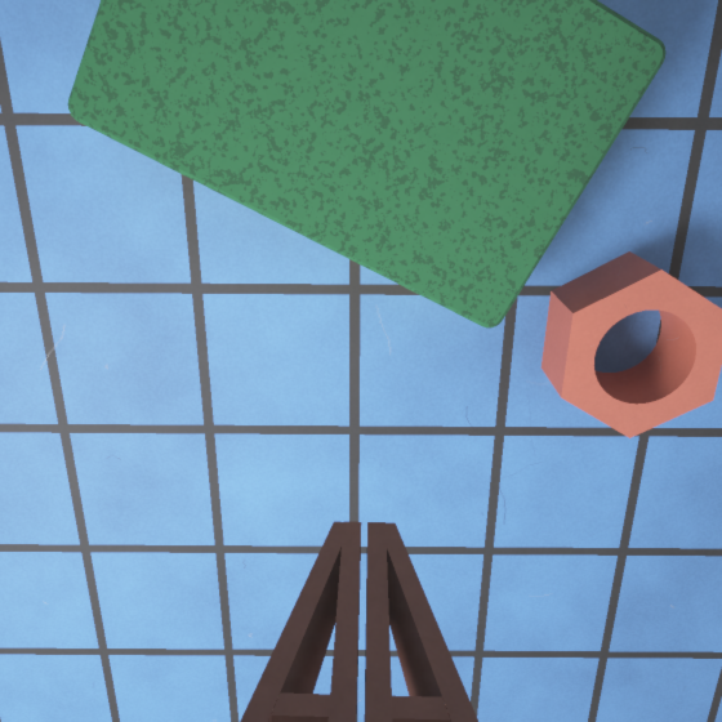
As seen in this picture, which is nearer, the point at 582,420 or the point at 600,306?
the point at 600,306

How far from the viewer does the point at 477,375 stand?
0.613 feet

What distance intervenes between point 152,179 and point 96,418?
0.071 metres

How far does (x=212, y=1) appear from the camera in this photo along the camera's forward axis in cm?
12.9

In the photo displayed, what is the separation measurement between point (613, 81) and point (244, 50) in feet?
0.244

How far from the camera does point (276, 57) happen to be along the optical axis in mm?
132

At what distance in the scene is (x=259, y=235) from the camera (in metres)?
0.172

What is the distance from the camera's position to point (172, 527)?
20.6 cm

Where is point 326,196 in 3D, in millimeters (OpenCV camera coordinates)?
(-7, -35, 142)

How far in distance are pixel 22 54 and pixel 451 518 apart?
169 mm

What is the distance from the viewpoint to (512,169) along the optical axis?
0.140 m

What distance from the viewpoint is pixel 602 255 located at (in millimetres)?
174

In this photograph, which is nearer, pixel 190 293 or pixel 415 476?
pixel 190 293

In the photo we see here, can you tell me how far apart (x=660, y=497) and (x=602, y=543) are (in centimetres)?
2.3

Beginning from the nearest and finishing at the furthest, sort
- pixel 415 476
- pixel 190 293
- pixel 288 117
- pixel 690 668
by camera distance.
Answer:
pixel 288 117 → pixel 190 293 → pixel 415 476 → pixel 690 668

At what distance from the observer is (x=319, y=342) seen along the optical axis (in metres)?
0.183

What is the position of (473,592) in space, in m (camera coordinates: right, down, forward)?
(0.037, 0.075, 0.215)

